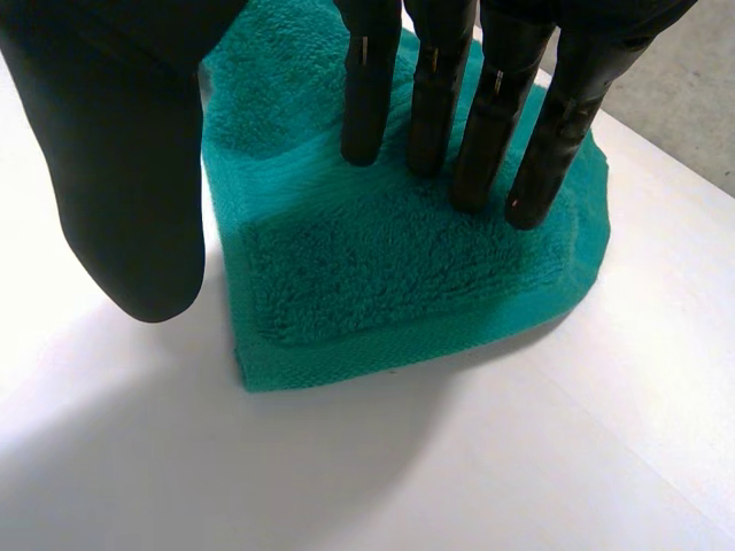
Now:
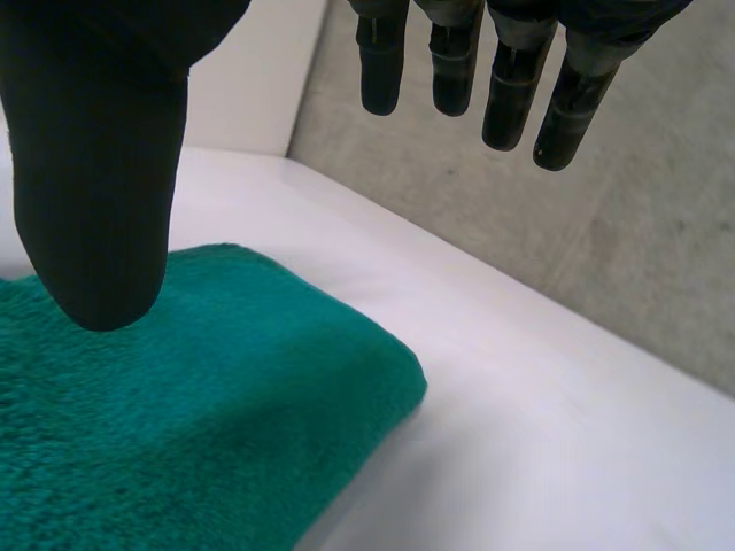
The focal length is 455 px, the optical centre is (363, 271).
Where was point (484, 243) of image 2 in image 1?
out of view
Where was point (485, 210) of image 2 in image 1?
out of view
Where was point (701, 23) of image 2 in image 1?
out of view
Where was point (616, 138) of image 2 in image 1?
out of view
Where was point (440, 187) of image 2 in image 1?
out of view
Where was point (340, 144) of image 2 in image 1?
out of view
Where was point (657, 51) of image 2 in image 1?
out of view
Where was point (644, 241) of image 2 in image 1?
out of view
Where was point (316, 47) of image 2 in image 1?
out of view
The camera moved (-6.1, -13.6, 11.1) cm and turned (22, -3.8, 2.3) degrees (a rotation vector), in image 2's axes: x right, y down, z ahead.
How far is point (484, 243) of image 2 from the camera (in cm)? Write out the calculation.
Match in image 1: out of view, so can't triangulate
Depth ≈ 67.4 cm
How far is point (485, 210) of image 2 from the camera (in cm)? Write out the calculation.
Match in image 1: out of view, so can't triangulate
Depth ≈ 67.0 cm
